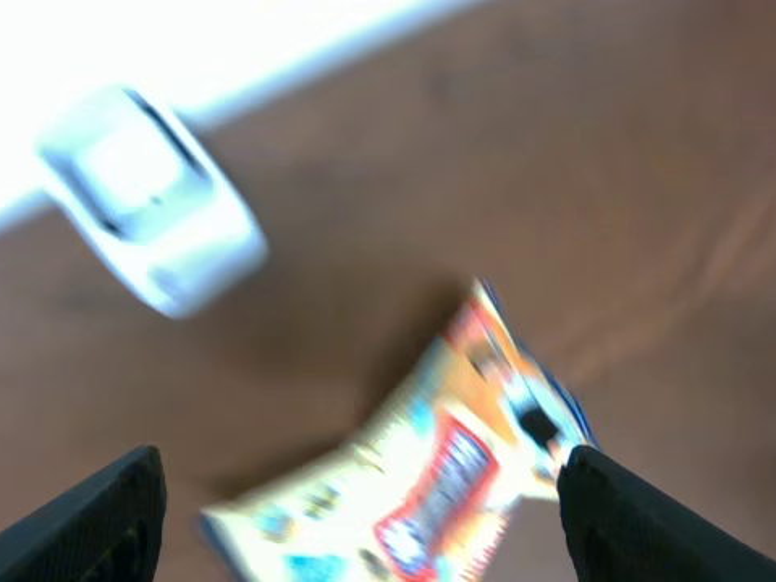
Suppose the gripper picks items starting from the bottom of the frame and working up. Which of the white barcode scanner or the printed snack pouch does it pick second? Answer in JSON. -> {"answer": "the white barcode scanner"}
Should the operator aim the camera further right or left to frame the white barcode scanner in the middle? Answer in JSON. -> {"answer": "left"}
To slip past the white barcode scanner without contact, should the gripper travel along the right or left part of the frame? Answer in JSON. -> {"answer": "right"}
